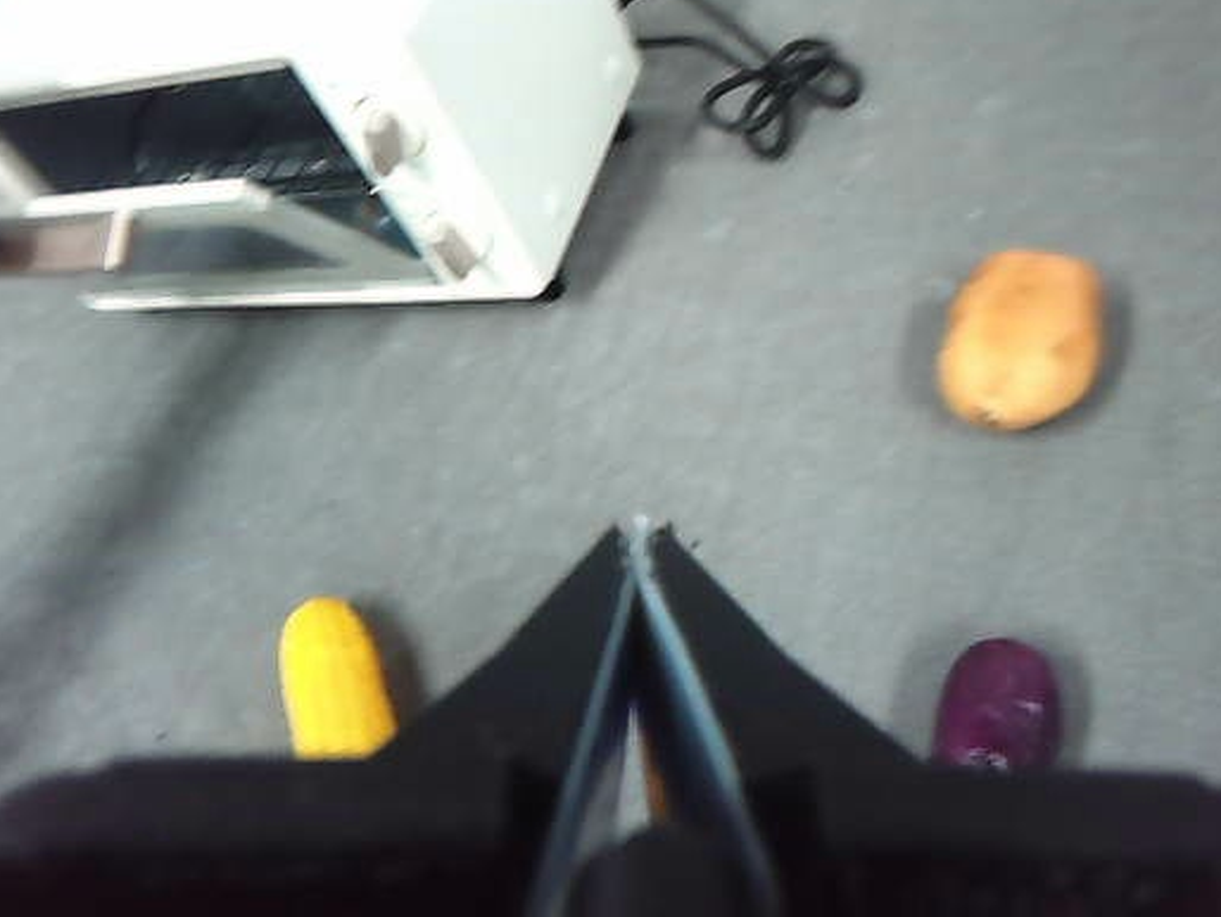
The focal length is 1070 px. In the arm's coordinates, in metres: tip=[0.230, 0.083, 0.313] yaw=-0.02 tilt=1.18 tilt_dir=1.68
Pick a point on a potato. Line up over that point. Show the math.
Potato: pixel (1017, 338)
Where the gripper would land: below the picture
Offset right in the picture ≈ 0.092 m
Offset up in the picture ≈ 0.246 m
Picture right, in the arm's axes = (cos(yaw), sin(yaw)) = (cos(-0.02), sin(-0.02)) = (1.000, -0.020)
Picture up, in the arm's axes = (-sin(yaw), cos(yaw)) = (0.020, 1.000)
Move = offset right · picture right + offset up · picture up = 0.092 · (1.000, -0.020) + 0.246 · (0.020, 1.000) = (0.097, 0.244) m
New position = tip + move = (0.230, 0.083) + (0.097, 0.244) = (0.327, 0.327) m
Distance to move = √(0.097² + 0.244²) = 0.263 m
Lined up before moving (within 0.02 m)? 0.263 ≥ 0.02, so no
